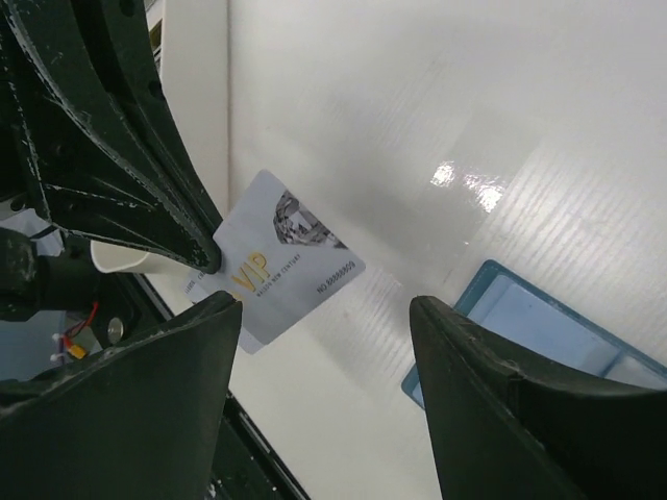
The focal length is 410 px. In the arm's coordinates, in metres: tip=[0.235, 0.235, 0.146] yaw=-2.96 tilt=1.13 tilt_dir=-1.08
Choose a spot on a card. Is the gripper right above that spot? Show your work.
Card: at (286, 263)
Where the gripper would land: (445, 307)
Offset right in the image ~ -0.023 m
Offset up in the image ~ 0.015 m
Image right, in the arm's axes = (cos(yaw), sin(yaw)) = (cos(-2.96), sin(-2.96)) = (-0.984, -0.181)
Image up, in the arm's axes = (-sin(yaw), cos(yaw)) = (0.181, -0.984)
Move = offset right * image right + offset up * image up = -0.023 * (-0.984, -0.181) + 0.015 * (0.181, -0.984) = (0.025, -0.011) m
New position = tip + move = (0.235, 0.235) + (0.025, -0.011) = (0.260, 0.224) m
Length of the move = sqrt(0.025**2 + (-0.011)**2) = 0.027 m
Lined up (within 0.02 m)? 0.027 >= 0.02, so no
